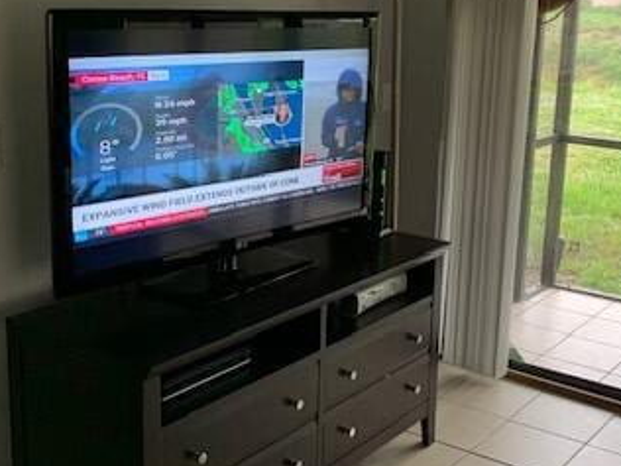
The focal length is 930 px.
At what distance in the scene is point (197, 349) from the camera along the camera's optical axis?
2160 mm

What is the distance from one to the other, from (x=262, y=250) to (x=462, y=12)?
125 cm

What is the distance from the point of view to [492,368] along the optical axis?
367 centimetres

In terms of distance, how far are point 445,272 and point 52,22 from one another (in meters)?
2.07

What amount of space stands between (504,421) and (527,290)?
695 millimetres

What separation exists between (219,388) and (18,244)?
25.0 inches

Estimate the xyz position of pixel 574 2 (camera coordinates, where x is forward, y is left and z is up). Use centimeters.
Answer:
(339, -100, 87)

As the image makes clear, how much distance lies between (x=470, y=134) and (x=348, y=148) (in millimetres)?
773

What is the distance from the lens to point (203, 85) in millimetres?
2403

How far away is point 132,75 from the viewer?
224cm

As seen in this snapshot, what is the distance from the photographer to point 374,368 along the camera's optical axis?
9.30ft

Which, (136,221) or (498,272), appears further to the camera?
(498,272)

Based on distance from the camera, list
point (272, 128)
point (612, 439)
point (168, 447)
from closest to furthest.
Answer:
point (168, 447), point (272, 128), point (612, 439)

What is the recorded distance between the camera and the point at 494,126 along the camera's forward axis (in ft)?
11.3

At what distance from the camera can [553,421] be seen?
3342 millimetres

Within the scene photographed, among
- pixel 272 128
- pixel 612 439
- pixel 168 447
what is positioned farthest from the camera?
pixel 612 439

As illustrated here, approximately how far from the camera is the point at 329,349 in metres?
2.61

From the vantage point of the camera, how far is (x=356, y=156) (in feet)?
9.70

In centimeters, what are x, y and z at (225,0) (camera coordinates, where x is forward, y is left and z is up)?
(287, 26, 72)

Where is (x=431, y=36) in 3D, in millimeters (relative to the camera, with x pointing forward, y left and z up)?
(3582, -476, 774)

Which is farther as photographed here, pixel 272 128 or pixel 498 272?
pixel 498 272

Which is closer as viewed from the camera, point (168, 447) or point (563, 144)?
point (168, 447)

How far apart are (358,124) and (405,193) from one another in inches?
37.0
